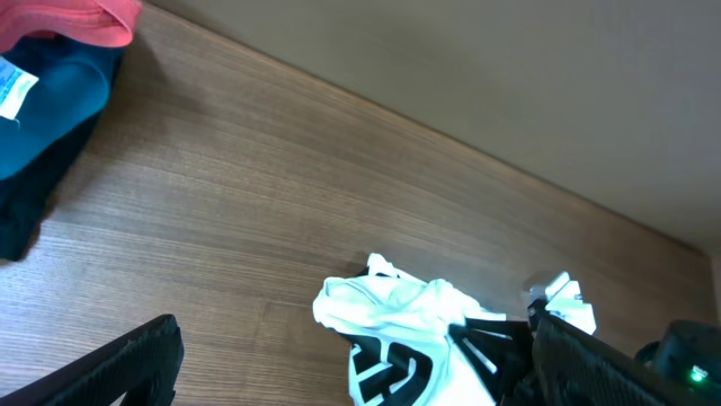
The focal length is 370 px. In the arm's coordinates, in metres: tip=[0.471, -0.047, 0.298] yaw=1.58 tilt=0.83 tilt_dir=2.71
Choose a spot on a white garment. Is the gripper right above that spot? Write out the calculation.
White garment: pixel (391, 300)
Going straight down, the gripper lands at: (227, 313)
Error right in the picture ≈ 0.158 m
Error up in the picture ≈ 0.015 m
Picture right, in the arm's axes = (cos(yaw), sin(yaw)) = (cos(1.58), sin(1.58)) = (-0.009, 1.000)
Picture up, in the arm's axes = (-sin(yaw), cos(yaw)) = (-1.000, -0.009)
Move = error right × picture right + error up × picture up = 0.158 × (-0.009, 1.000) + 0.015 × (-1.000, -0.009) = (-0.016, 0.158) m
Goal = tip + move = (0.471, -0.047) + (-0.016, 0.158) = (0.455, 0.111) m
Distance to move = √((-0.016)² + 0.158²) = 0.159 m
Lined up (within 0.02 m)? 0.159 ≥ 0.02, so no
